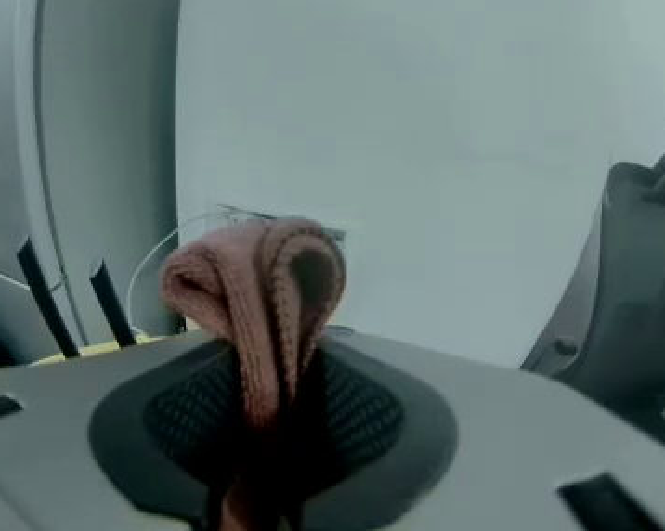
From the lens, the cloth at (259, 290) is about 86 mm away.
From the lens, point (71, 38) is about 229 mm away.
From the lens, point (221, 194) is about 548 mm away.
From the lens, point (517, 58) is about 351 mm away.
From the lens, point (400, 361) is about 86 mm away.
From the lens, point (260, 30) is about 369 mm away.
